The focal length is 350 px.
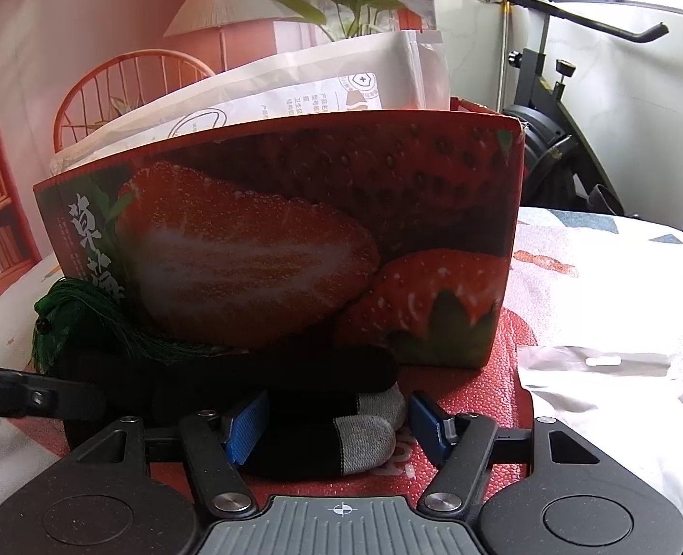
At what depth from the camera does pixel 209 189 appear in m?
0.158

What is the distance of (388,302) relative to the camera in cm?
17.0

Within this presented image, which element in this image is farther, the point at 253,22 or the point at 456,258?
the point at 253,22

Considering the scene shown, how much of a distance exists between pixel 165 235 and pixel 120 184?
0.041 metres

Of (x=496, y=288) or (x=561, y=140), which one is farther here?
(x=561, y=140)

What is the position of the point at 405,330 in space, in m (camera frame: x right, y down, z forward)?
(0.032, 0.026, 0.176)

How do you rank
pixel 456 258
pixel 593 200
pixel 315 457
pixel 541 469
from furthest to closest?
pixel 593 200 → pixel 456 258 → pixel 315 457 → pixel 541 469

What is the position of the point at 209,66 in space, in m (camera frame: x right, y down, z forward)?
(-0.267, -0.443, 0.608)

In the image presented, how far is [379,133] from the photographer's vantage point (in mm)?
130

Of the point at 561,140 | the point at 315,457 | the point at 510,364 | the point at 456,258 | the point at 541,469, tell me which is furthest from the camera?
the point at 561,140

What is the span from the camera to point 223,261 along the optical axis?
0.178m

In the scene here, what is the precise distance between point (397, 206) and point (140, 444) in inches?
4.88

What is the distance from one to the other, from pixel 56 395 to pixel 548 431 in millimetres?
187

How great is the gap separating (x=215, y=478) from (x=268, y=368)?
0.082 meters

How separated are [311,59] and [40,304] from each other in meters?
0.214

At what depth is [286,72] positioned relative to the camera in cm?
13.1

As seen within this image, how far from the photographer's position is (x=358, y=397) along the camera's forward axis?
137 millimetres

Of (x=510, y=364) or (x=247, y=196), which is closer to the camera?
(x=247, y=196)

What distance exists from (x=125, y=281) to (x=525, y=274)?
0.962 feet

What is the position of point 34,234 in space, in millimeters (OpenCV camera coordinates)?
(-721, -125, 609)

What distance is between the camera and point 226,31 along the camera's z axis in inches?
22.82

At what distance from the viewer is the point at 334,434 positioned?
0.133 meters

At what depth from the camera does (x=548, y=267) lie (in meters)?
0.268
